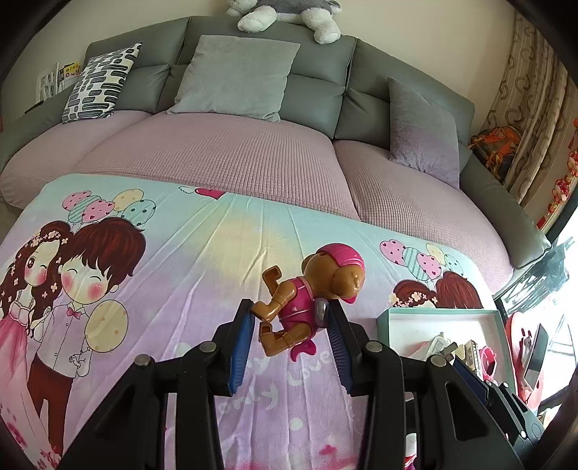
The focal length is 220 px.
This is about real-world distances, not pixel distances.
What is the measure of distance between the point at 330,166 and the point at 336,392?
53.0 centimetres

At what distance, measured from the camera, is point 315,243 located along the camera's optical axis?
0.327 meters

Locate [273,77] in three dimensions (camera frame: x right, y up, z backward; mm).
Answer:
(-51, 607, -613)

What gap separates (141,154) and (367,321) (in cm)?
57.0

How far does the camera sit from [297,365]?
20.9 centimetres

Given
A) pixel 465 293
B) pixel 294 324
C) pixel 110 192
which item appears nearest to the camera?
pixel 294 324

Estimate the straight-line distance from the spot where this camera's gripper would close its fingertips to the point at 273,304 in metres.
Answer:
0.021

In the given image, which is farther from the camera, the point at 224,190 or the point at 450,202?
the point at 450,202

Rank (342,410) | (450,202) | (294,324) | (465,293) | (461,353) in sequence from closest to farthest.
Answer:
(294,324), (342,410), (461,353), (465,293), (450,202)

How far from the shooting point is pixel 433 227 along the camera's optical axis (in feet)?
1.572

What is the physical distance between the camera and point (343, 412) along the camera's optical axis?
0.180 m

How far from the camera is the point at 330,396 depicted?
0.191 m

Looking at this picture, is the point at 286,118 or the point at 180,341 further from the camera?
the point at 286,118

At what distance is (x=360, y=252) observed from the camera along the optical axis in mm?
338

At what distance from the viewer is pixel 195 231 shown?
290 mm

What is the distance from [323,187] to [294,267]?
247 millimetres

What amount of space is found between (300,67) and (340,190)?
64.1cm

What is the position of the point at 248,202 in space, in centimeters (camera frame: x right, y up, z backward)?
(-6.6, 7.9, -36.3)

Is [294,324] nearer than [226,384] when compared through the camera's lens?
No

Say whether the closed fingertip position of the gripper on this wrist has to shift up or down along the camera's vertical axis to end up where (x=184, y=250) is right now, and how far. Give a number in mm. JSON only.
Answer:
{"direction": "up", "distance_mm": 33}

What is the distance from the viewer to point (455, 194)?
2.293 ft

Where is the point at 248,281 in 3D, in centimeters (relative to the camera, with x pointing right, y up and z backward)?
(-4.7, -3.8, -26.1)

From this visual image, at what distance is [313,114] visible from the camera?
761 mm

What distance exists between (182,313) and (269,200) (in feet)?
0.903

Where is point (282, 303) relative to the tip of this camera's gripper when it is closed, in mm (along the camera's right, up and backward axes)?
(-3, 6, 17)

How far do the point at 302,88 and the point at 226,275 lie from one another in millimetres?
817

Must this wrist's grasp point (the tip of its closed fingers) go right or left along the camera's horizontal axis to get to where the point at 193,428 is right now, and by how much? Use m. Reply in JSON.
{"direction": "left", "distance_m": 0.025}
